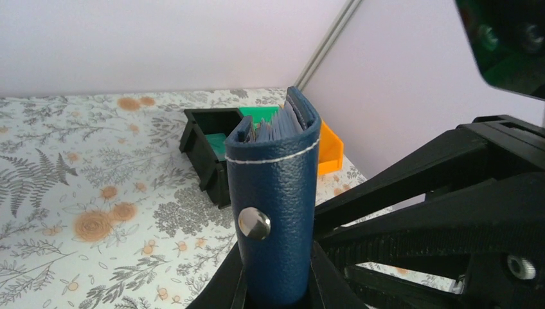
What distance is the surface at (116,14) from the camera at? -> 44.1 cm.
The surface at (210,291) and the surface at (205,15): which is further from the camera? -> The surface at (205,15).
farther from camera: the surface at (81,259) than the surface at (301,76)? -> Nope.
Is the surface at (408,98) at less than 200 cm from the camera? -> Yep.
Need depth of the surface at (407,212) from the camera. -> 9.0 cm.
